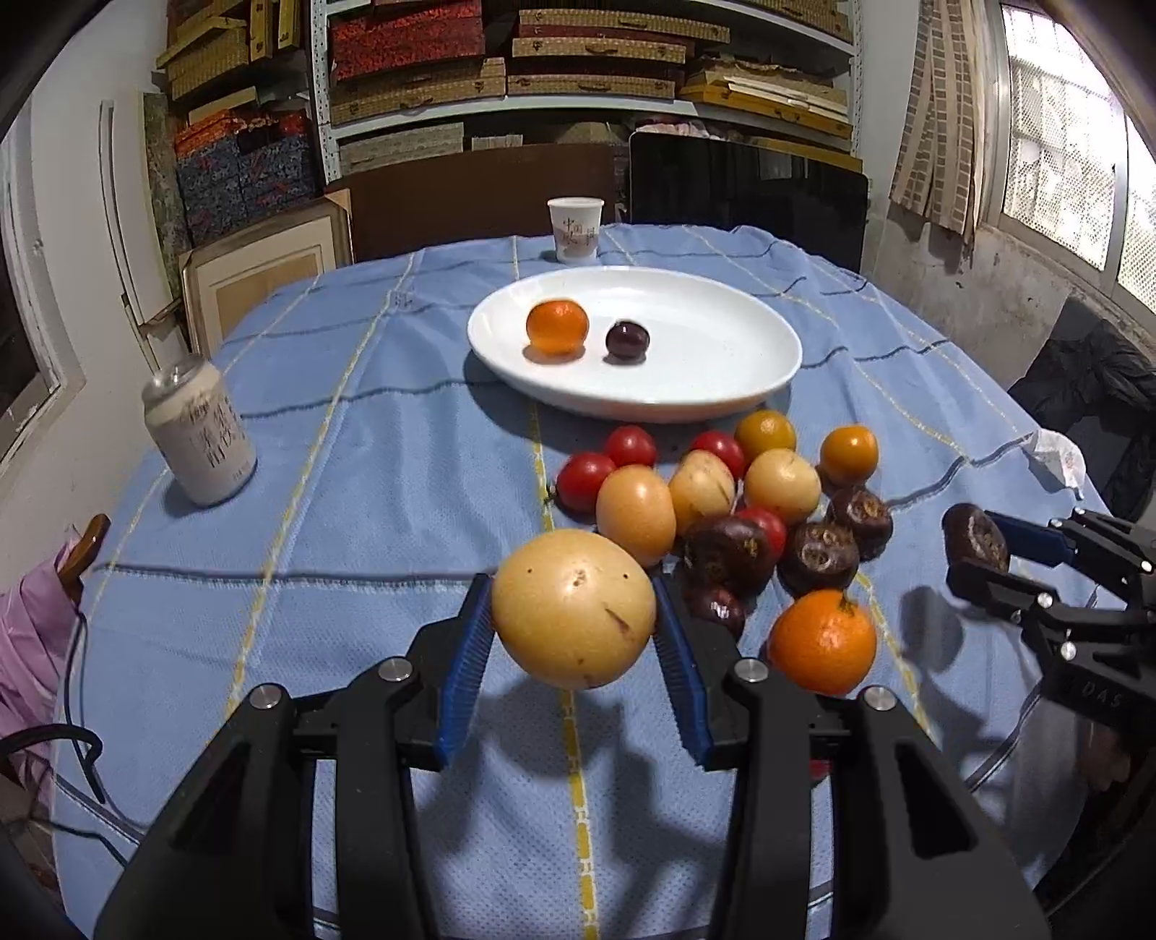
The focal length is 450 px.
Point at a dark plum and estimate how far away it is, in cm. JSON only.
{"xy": [626, 339], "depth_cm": 30.8}
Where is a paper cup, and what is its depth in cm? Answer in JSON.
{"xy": [576, 228], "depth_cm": 50.2}
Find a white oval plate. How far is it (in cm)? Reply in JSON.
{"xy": [722, 377], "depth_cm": 31.0}
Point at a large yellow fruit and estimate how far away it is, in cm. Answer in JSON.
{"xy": [574, 607], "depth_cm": 9.8}
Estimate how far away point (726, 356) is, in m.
0.336
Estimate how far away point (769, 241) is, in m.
0.617
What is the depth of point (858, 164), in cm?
112.9
